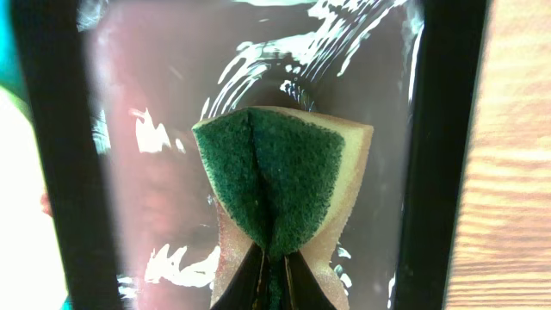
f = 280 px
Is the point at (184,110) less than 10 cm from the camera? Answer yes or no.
No
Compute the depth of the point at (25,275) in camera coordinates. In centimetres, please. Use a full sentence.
The z-distance from the camera to the point at (25,275) is 18.3 cm.
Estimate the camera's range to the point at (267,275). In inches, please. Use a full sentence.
The point at (267,275) lies at roughly 2.9 in from the camera.
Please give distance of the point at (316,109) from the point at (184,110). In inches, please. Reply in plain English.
Straight-line distance, the point at (316,109) to the point at (184,110): 2.8 in.
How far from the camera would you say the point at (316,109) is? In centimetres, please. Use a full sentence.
Along the camera's viewing axis, the point at (316,109) is 14.6 cm out.
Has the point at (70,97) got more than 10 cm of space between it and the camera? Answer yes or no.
Yes
